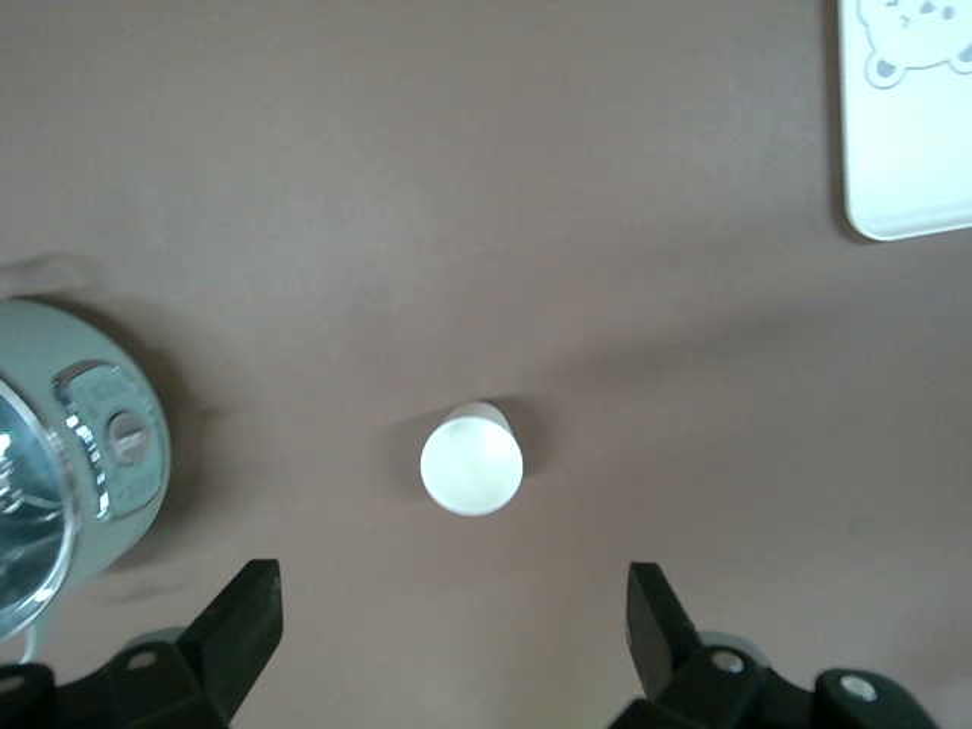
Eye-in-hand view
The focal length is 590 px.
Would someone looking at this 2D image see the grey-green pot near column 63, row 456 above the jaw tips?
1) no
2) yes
2) yes

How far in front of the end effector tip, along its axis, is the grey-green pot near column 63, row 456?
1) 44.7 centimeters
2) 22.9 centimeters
2) 22.9 centimeters

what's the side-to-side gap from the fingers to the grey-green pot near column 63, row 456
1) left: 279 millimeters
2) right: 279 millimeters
1) left: 279 millimeters

